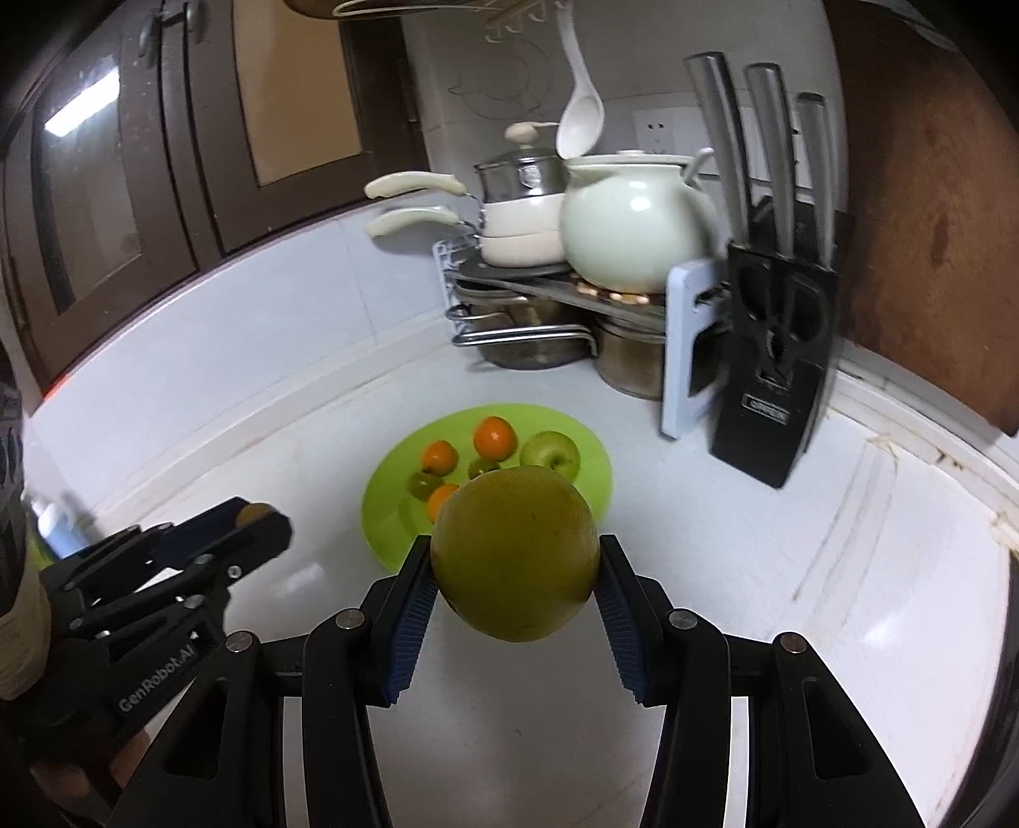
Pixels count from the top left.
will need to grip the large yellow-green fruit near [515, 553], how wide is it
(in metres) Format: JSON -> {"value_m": 0.045}
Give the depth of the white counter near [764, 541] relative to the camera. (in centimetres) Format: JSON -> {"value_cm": 25.6}
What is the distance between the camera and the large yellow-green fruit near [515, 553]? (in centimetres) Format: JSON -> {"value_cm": 9.2}
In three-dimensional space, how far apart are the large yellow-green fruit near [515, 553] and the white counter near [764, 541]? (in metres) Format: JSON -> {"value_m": 0.261}
